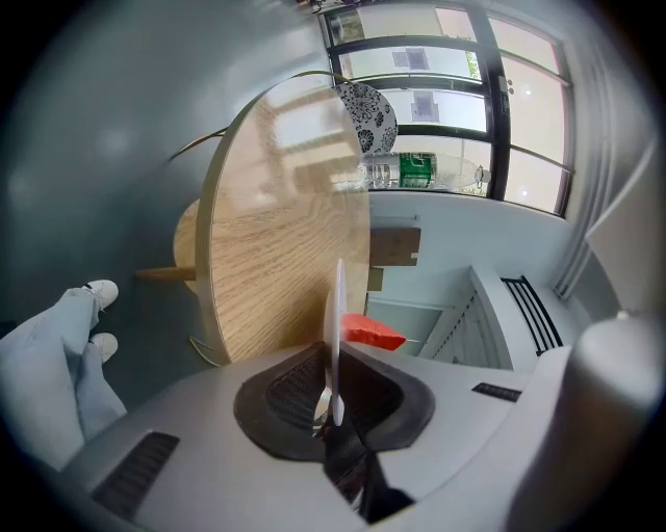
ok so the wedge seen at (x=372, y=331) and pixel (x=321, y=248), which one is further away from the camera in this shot Pixel (x=321, y=248)
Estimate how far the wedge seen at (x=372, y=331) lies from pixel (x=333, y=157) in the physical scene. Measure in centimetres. Around 20.2 cm
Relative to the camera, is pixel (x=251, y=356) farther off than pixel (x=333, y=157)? No
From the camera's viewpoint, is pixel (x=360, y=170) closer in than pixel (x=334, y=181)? No
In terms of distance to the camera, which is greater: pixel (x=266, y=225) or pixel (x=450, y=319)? Pixel (x=450, y=319)
